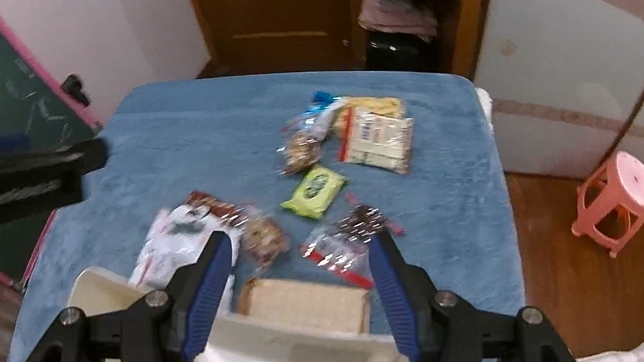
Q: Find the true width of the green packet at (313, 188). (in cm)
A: approximately 4.3 centimeters
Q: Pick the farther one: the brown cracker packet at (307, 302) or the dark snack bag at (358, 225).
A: the dark snack bag
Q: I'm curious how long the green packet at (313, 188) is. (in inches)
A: approximately 2.6 inches
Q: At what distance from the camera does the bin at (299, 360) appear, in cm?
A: approximately 24.4 centimeters
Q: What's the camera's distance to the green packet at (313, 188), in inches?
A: approximately 13.8 inches
